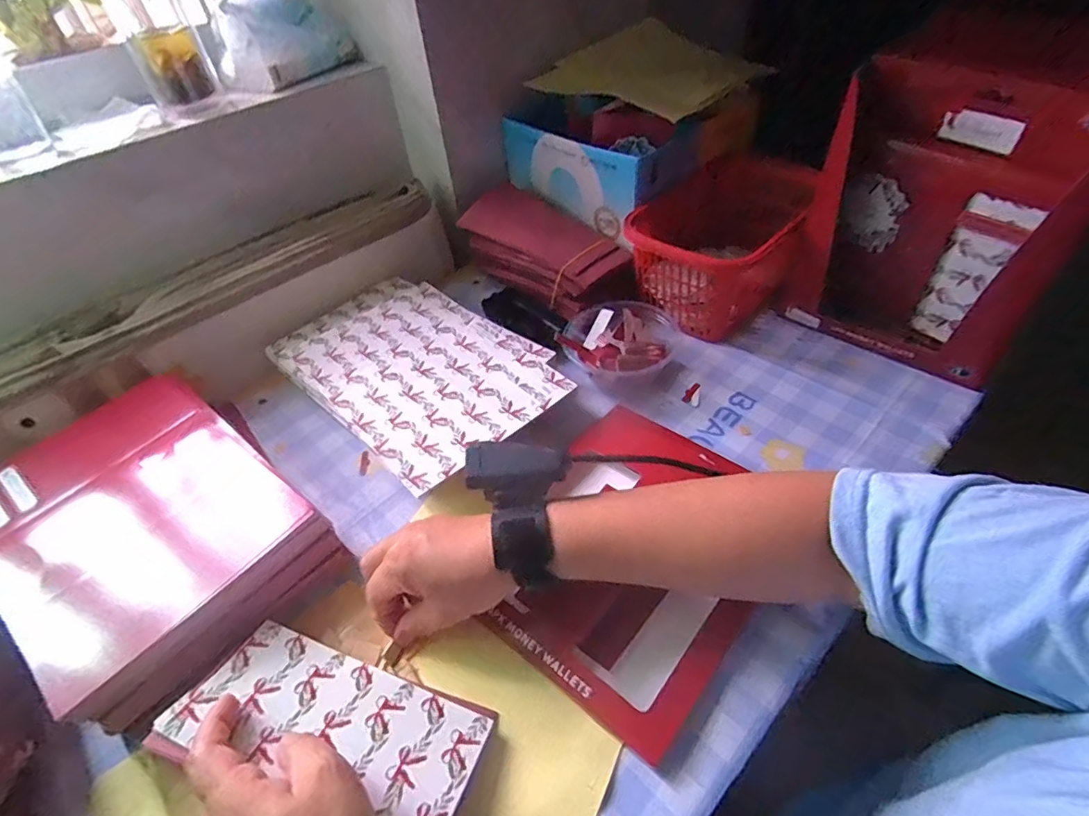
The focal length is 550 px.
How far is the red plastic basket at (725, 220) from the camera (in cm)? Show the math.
Edge pixels: (623, 231), (803, 231)
Physical span ≈ 20.7 cm
Span in the image = 803 - 623 = 180 px
Distance = focal length · physical span / span in the image = 550 · 20.7 / 180 = 63.2 cm
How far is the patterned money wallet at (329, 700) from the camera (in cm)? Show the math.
Edge pixels: (184, 693), (459, 807)
Physical span ≈ 18.0 cm
Span in the image = √((459 - 184)² + (807 - 693)²) = 298 px
Distance = focal length · physical span / span in the image = 550 · 18.0 / 298 = 33.2 cm
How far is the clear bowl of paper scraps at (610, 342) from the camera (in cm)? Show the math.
Edge pixels: (557, 340), (678, 333)
Physical span ≈ 12.4 cm
Span in the image = √((678 - 557)² + (340 - 333)²) = 121 px
Distance = focal length · physical span / span in the image = 550 · 12.4 / 121 = 56.4 cm
